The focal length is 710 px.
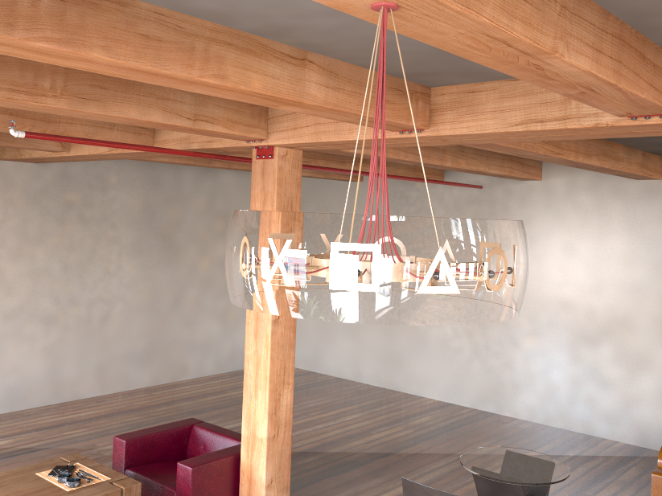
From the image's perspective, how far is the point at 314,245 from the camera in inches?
61.8

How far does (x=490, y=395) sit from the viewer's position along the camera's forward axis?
9.73 meters

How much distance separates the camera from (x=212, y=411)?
9.26 meters

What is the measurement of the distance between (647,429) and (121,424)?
6157mm

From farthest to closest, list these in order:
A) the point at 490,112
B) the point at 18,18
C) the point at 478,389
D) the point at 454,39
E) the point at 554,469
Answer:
the point at 478,389 > the point at 554,469 > the point at 490,112 > the point at 18,18 > the point at 454,39

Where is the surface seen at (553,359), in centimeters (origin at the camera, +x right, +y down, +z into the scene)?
(283, 142, 914)

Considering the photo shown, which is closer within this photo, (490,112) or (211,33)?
(211,33)

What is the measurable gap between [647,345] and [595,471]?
1.73 meters

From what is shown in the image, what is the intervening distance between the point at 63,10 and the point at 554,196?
756cm

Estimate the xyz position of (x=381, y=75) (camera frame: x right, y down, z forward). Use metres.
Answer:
(0.14, -0.47, 1.91)

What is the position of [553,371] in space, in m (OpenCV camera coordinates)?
(2.83, 1.57, 9.14)

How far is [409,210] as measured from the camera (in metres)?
10.5

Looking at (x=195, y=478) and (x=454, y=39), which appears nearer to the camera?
(x=454, y=39)

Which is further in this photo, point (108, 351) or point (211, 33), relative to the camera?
point (108, 351)

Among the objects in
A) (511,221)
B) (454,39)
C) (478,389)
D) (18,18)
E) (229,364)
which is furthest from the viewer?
(229,364)

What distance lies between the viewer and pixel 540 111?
401 cm

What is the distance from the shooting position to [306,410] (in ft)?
31.1

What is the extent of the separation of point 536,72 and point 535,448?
646cm

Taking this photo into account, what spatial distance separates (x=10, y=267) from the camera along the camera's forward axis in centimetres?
872

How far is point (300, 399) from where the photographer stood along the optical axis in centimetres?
998

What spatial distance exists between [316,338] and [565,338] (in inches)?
166

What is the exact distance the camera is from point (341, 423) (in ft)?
29.3

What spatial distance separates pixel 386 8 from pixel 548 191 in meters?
7.70
